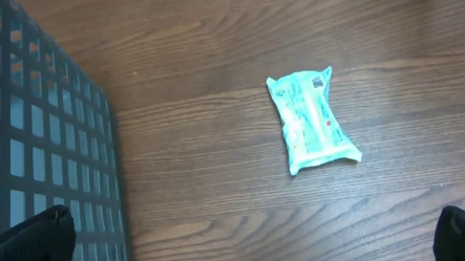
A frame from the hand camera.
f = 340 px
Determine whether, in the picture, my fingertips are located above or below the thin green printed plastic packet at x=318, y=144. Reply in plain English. In the picture, the fingertips are below the thin green printed plastic packet at x=318, y=144.
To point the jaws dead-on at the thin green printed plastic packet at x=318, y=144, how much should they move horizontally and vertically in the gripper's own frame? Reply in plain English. Go 0.080 m to the right and 0.141 m down.
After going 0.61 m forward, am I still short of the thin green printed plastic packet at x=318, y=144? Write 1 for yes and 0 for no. 0
